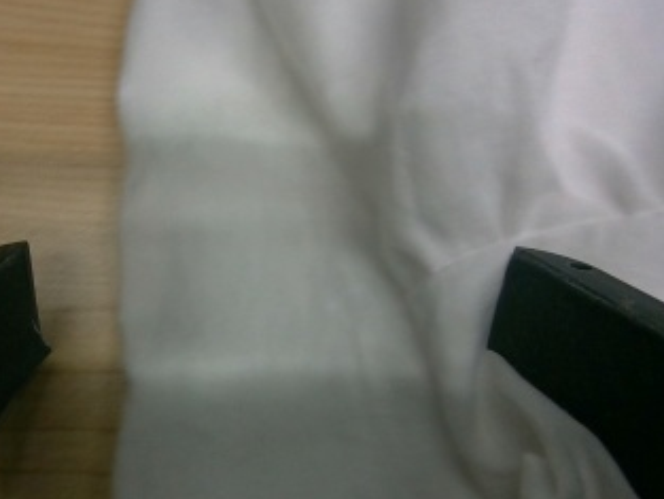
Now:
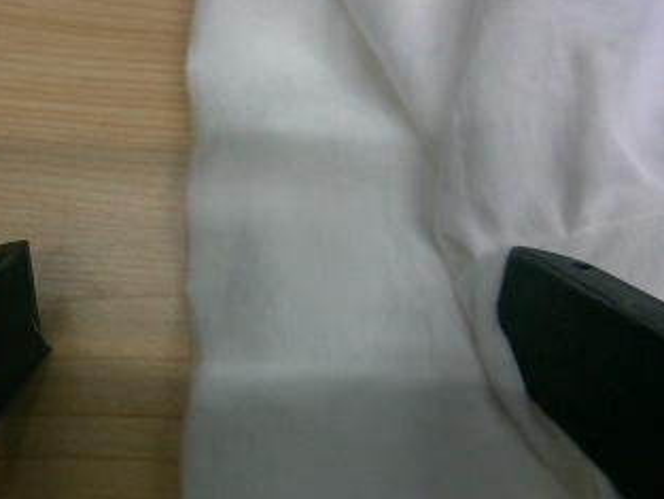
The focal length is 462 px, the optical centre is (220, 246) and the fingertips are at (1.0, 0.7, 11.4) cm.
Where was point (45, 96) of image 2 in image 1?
out of view
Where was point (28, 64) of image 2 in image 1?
out of view
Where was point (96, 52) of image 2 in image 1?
[25, 68]
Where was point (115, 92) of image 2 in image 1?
[44, 108]
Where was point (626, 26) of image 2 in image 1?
[548, 43]
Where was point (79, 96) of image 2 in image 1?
[7, 113]
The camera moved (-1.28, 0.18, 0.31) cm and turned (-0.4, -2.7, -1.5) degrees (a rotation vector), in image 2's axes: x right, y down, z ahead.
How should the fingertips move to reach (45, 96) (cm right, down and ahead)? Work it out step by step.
Match in image 1: out of view, so can't triangulate
Depth by eye ≈ 12.0 cm
Right of the camera = (x − centre x) × depth ÷ focal length = (45 − 220) × 12.0 ÷ 462 = -4.5 cm
Down from the camera = (y − centre y) × depth ÷ focal length = (96 − 246) × 12.0 ÷ 462 = -3.9 cm
From the fingertips = (right, down, depth) − fingertips = (-4.5, -3.9, 12.0) − (1.0, 0.7, 11.4) = (-5.5, -4.6, 0.6) cm
Between the fingers? no
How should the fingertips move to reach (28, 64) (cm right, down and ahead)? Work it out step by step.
Match in image 1: out of view, so can't triangulate
Depth by eye ≈ 12.4 cm
Right of the camera = (x − centre x) × depth ÷ focal length = (28 − 220) × 12.4 ÷ 462 = -5.2 cm
Down from the camera = (y − centre y) × depth ÷ focal length = (64 − 246) × 12.4 ÷ 462 = -4.9 cm
From the fingertips = (right, down, depth) − fingertips = (-5.2, -4.9, 12.4) − (1.0, 0.7, 11.4) = (-6.2, -5.6, 1.0) cm
Between the fingers? no
